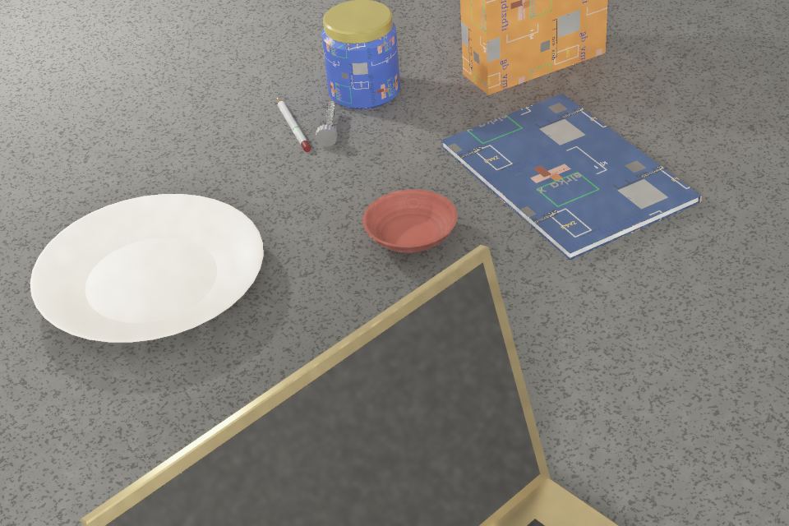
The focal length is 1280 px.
Using depth, how far is the jar at (x=361, y=54) from the bowl at (x=409, y=220)? No need to be exact.
Answer:
0.2 m
Looking at this photo, what's the depth of the jar at (x=361, y=54)? No need to be exact.
Answer:
1.4 m
What's the range from the camera to the bolt at (x=327, y=130)? No need to be exact.
Answer:
1.4 m
How do pixel (x=615, y=25) and the book at (x=569, y=175) compare, which is closer to the camera?
Answer:
the book at (x=569, y=175)
Estimate the camera's range to the bowl at (x=409, y=220). No need to be exact.
Answer:
1.3 m
Pick the farther one: pixel (x=100, y=303) or pixel (x=317, y=423).
Answer:
pixel (x=100, y=303)
From where this photo was taken, how far away is pixel (x=15, y=181)? No need to be exact.
Answer:
1.4 m
